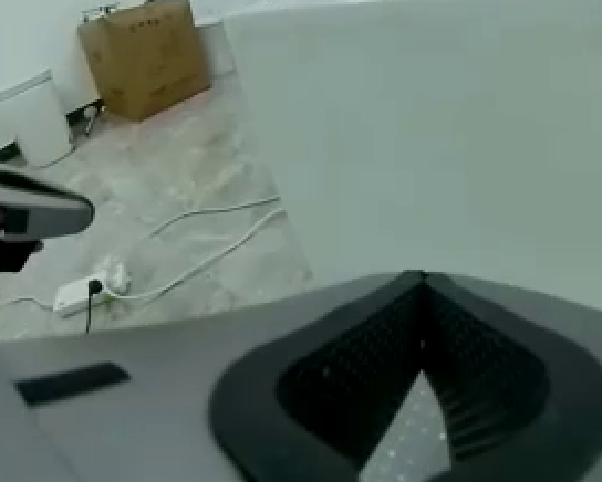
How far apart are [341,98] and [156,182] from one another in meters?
1.171

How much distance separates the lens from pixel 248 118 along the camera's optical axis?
5.369ft

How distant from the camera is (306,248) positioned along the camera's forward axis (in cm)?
67.0

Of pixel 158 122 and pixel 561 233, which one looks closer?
pixel 561 233

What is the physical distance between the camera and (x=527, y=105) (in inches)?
8.42

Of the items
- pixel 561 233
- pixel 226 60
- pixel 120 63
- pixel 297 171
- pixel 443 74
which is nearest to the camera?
pixel 443 74

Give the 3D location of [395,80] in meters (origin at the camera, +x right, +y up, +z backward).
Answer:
(0.084, 0.150, -0.286)

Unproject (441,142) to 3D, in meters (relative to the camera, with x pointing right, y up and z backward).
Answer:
(0.136, 0.093, -0.303)

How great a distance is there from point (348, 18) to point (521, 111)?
0.188m

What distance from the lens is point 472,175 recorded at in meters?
0.307

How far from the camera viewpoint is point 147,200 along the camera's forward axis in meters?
1.267

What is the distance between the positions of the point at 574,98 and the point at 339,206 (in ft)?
1.175

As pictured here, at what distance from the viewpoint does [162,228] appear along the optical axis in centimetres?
109.6

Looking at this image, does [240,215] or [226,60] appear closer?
[240,215]

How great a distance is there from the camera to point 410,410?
1.744ft

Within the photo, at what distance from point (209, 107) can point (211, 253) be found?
1.290 meters

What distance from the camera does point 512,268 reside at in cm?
36.4

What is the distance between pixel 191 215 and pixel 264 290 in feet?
1.435

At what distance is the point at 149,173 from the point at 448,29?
1.438 meters

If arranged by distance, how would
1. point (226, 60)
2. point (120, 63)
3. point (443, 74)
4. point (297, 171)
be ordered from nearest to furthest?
point (443, 74)
point (297, 171)
point (120, 63)
point (226, 60)

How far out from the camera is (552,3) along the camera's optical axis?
144 millimetres

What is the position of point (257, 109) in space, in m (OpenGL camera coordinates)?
(-0.071, 0.185, -0.482)

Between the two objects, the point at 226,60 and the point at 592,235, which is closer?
the point at 592,235
